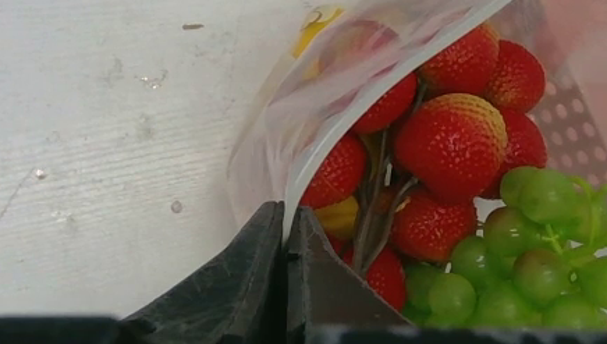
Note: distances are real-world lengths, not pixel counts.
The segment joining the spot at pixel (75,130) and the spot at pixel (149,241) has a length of 7.6 cm.
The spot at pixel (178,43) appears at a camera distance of 36.3 cm.
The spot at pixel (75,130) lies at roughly 34.5 cm from the camera.
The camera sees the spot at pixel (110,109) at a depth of 35.0 cm.
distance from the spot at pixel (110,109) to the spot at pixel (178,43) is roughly 5.7 cm
